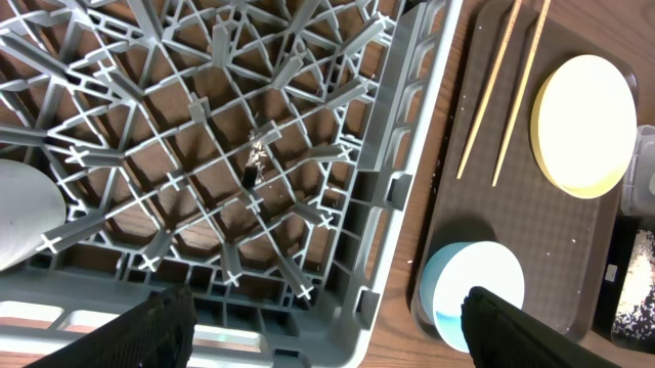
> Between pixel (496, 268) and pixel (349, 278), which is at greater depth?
pixel (496, 268)
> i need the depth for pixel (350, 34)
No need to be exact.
13 inches
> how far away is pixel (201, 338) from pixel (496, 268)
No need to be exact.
12 inches
